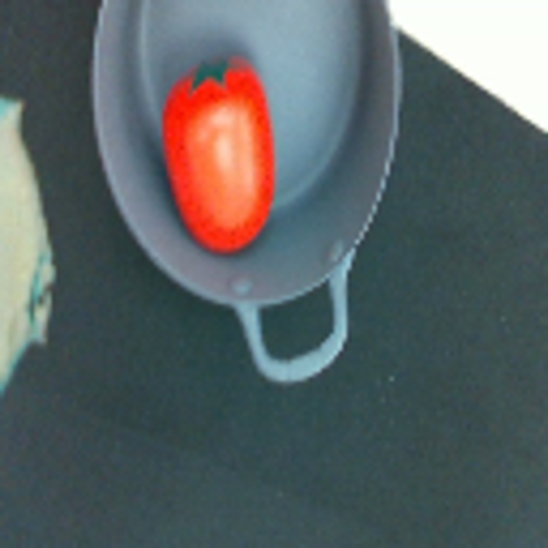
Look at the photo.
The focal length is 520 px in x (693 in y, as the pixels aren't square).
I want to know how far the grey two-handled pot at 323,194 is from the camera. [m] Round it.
About 0.24 m.
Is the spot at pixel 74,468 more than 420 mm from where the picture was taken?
no
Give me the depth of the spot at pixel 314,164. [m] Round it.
The spot at pixel 314,164 sits about 0.24 m away.
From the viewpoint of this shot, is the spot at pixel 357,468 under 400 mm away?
yes
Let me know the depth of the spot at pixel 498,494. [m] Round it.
Close to 0.30 m.
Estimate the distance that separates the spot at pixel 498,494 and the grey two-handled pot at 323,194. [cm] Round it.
It's about 17 cm.
